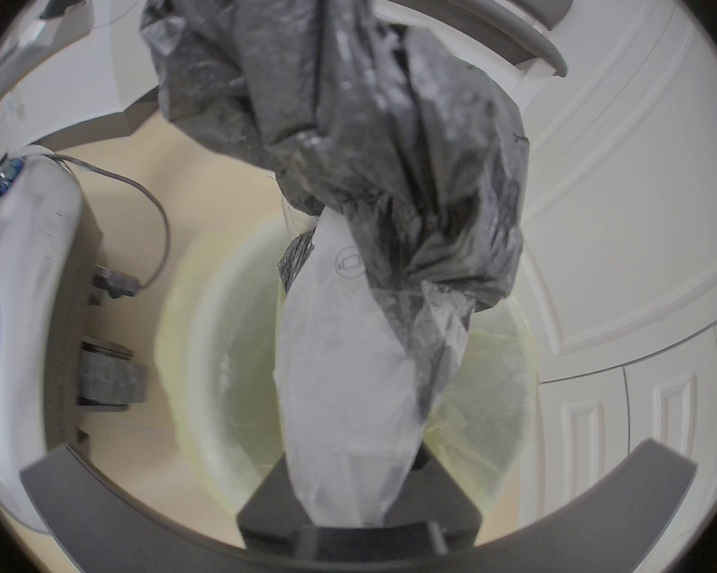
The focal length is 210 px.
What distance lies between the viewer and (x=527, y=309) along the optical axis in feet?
1.269

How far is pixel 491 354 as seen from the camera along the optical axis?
148mm

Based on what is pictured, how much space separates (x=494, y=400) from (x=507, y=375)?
2.1cm

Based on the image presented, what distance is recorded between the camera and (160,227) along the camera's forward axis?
30.1 cm

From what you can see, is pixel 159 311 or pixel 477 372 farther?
pixel 159 311

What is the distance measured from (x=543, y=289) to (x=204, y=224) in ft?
2.255

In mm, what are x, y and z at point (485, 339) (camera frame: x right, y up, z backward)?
(103, -44, -155)

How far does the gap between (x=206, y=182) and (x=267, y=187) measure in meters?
0.145

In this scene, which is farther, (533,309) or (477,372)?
(533,309)

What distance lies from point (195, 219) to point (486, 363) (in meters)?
0.494

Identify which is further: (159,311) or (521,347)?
(159,311)

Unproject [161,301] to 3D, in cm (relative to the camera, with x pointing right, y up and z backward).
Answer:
(-31.1, -2.7, -25.6)

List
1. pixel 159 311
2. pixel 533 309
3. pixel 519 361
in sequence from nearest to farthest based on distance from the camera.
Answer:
pixel 519 361
pixel 159 311
pixel 533 309

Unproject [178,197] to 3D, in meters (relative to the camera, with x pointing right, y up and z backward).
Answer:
(-0.379, 0.185, -0.337)

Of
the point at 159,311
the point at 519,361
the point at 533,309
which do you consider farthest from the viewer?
the point at 533,309

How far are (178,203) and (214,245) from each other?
15.0 centimetres

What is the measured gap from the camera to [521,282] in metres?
0.405

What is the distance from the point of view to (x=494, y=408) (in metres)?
0.130

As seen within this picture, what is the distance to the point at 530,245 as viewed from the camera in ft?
1.251

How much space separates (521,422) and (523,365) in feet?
0.141

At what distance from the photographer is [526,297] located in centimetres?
39.1

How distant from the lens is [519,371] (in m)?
0.132

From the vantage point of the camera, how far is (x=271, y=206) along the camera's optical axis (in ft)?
1.328
